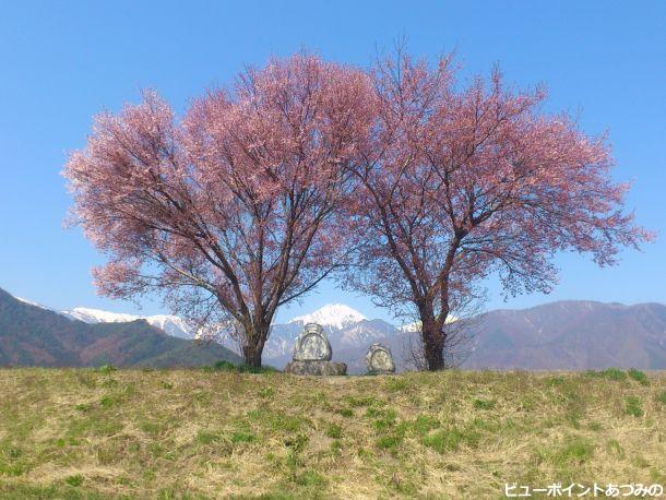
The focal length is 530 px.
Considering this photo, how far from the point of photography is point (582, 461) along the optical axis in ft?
47.7

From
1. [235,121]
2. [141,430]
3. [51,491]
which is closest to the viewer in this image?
[51,491]

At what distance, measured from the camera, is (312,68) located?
2677 cm

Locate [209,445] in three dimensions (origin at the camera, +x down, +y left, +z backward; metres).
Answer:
(5.92, 3.74, -16.05)

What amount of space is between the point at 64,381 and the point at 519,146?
23.5 metres

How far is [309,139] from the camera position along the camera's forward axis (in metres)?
26.0

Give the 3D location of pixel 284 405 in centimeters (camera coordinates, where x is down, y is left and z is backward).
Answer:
(547, 171, -1867)

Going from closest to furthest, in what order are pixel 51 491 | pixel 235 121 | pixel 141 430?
pixel 51 491, pixel 141 430, pixel 235 121

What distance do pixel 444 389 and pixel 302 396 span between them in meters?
5.23

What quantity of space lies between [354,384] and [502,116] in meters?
16.0

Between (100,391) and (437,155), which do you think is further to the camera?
(437,155)

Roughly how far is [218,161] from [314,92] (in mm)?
5894

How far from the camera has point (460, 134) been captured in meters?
27.3

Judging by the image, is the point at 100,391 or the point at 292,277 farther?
the point at 292,277

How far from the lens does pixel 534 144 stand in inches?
1048

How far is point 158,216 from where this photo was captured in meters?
27.4

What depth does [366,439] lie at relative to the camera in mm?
16312

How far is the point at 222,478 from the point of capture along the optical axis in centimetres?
1443

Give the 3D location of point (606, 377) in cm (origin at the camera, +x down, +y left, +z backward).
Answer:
(520, -1119, -2173)

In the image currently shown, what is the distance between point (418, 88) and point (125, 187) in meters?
16.0

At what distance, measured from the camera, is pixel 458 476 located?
1412cm

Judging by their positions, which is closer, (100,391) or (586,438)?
(586,438)

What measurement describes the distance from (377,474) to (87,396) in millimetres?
11317
